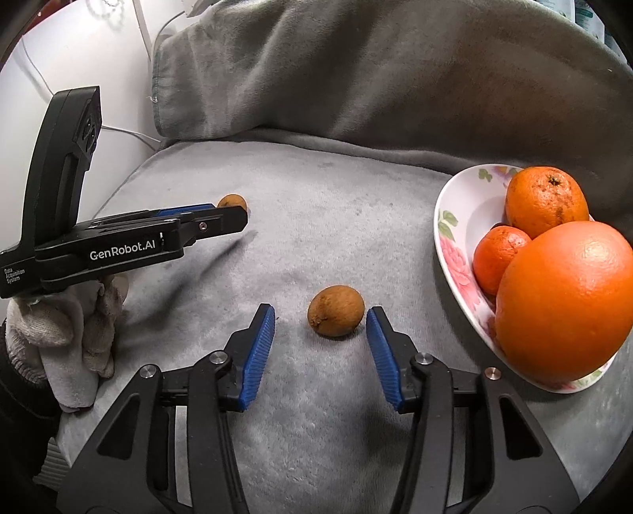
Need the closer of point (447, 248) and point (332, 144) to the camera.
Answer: point (447, 248)
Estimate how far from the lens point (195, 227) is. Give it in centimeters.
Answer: 13.4cm
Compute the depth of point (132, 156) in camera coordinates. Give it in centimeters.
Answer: 30.8cm
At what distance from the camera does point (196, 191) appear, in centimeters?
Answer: 23.5cm
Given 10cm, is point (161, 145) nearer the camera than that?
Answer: nope
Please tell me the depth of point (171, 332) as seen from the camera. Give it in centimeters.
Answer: 13.8cm
